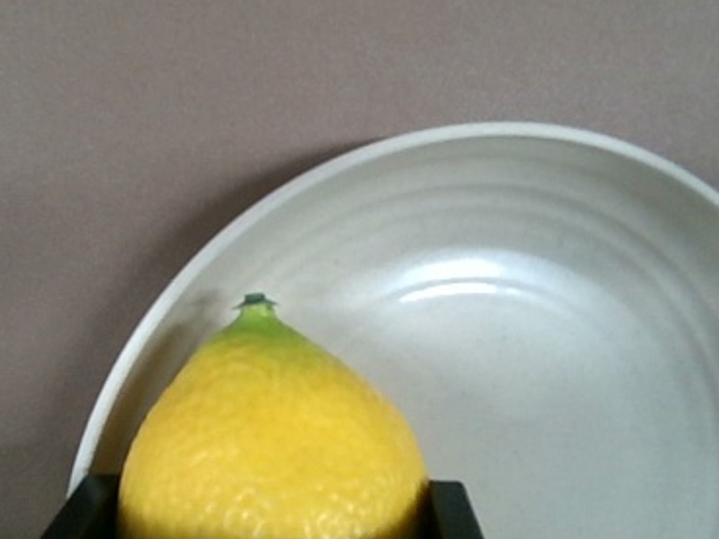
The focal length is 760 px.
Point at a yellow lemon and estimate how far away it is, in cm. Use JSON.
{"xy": [270, 456], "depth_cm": 13.3}
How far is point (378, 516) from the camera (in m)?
0.135
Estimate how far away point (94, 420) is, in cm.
15.3
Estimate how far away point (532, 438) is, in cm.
19.6
